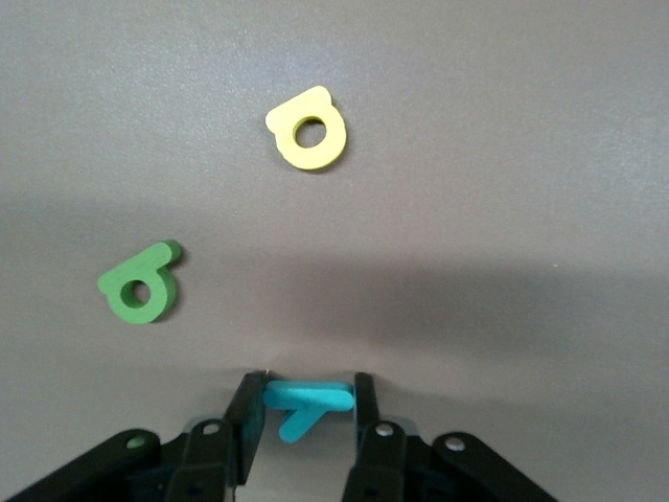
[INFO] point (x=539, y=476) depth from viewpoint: 15.8 cm
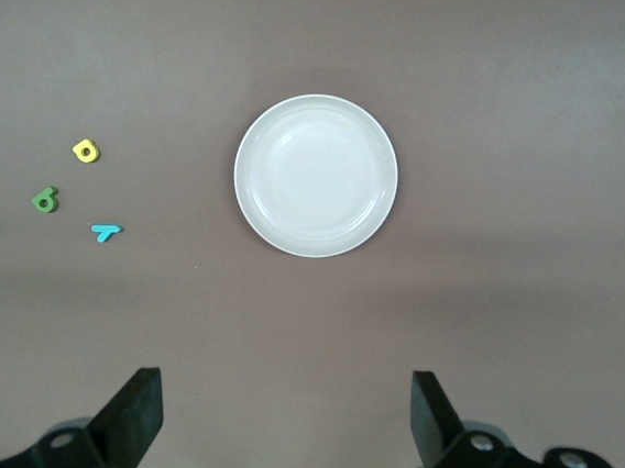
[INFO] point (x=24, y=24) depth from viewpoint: 50.0 cm
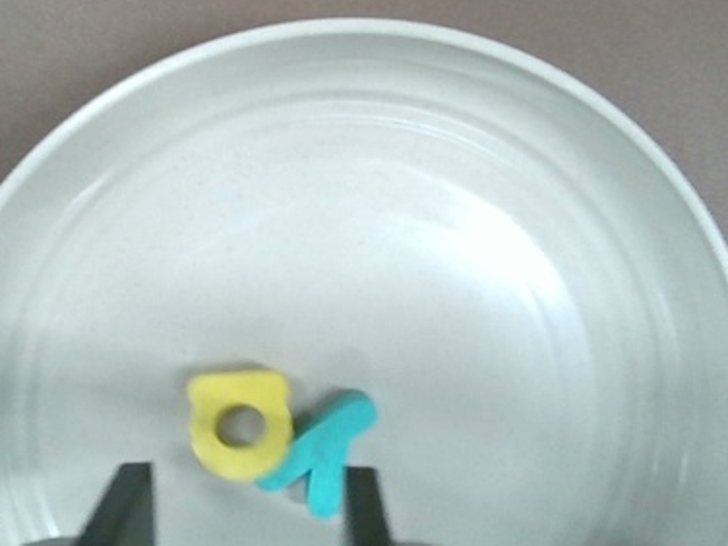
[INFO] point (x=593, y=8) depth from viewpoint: 18.9 cm
